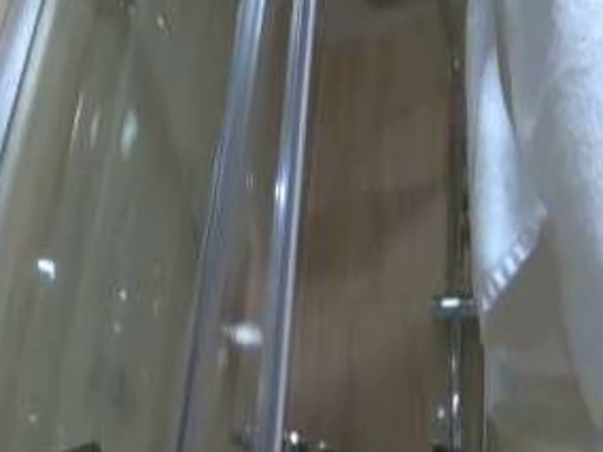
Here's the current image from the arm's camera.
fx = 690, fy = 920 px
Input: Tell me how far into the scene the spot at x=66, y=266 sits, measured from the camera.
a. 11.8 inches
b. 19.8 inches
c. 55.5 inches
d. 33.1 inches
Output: d
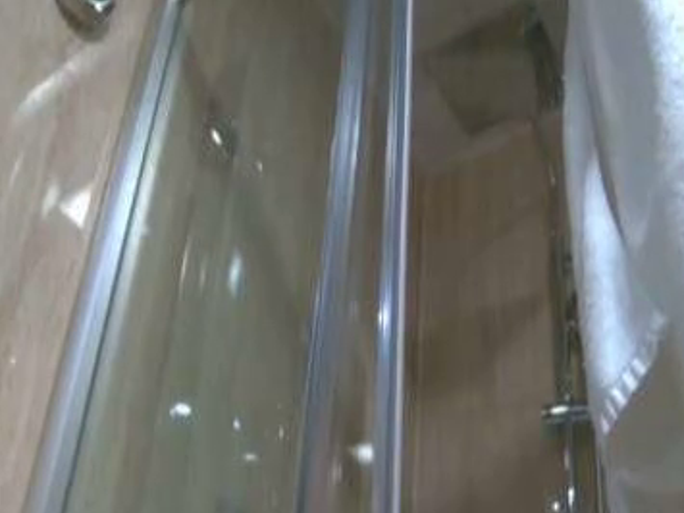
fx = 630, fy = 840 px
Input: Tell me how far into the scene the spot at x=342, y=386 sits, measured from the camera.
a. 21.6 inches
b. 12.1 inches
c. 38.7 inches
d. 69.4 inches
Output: a
